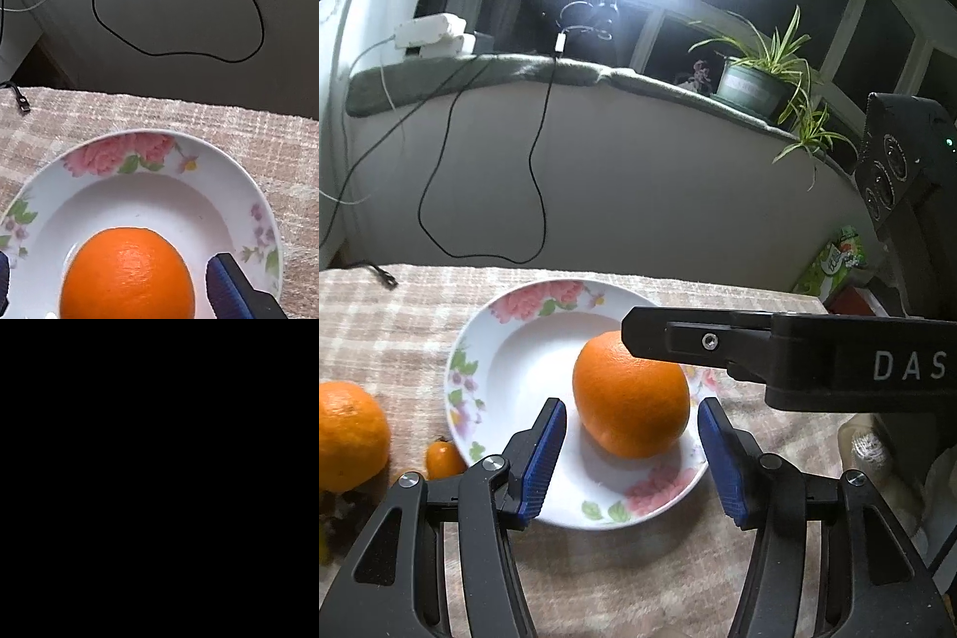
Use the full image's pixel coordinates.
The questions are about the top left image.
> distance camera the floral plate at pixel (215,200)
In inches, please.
7.6 in
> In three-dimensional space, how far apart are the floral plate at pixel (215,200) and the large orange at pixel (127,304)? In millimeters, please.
85 mm
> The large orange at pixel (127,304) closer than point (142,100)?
Yes
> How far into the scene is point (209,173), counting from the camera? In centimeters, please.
19.8 cm
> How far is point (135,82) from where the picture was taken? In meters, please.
0.700 m
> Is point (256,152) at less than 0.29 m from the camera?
Yes
